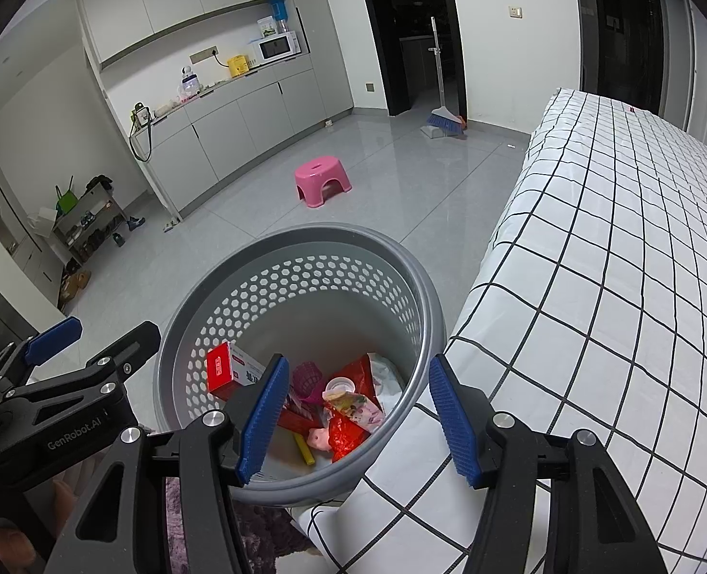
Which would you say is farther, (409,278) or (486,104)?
(486,104)

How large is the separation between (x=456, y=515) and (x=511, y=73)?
7.957 ft

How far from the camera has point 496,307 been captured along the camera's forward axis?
0.17m

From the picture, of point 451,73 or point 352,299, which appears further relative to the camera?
point 451,73

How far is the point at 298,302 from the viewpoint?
0.37 meters

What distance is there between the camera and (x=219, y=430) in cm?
6.9

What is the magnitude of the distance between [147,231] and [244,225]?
4.065ft

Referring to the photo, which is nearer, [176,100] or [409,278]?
[409,278]

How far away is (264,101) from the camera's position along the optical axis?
2057mm

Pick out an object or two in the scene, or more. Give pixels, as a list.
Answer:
- bed (622, 254)

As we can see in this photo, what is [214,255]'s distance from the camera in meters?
1.59

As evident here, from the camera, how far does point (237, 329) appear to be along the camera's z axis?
34.1cm

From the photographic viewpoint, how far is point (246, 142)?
84.23 inches

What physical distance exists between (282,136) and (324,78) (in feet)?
2.45

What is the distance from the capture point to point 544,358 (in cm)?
14.1

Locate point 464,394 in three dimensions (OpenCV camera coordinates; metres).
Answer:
(0.037, 0.035, 0.088)

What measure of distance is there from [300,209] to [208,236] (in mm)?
650

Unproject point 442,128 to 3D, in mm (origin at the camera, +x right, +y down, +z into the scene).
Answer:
(667, -1209, 1951)
